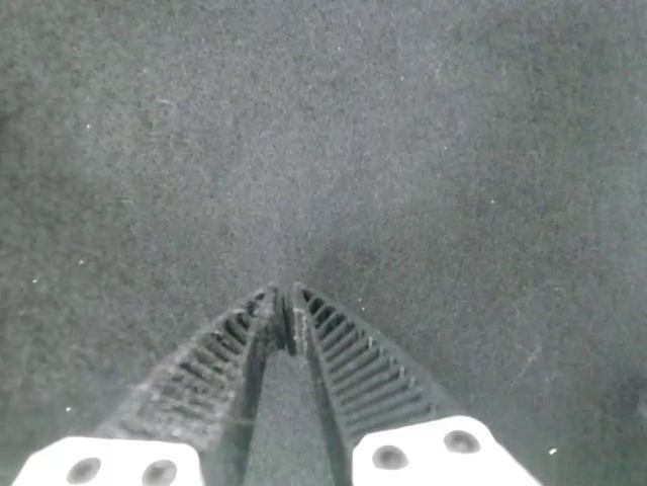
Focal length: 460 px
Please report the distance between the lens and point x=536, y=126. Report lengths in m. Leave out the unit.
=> 0.154
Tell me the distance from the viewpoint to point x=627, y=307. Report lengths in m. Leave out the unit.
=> 0.152
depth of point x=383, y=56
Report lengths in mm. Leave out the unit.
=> 152
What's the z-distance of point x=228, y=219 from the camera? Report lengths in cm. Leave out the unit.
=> 14.7
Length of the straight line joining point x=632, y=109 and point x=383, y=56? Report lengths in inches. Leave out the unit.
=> 3.4
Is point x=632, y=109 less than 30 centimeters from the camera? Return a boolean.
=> true
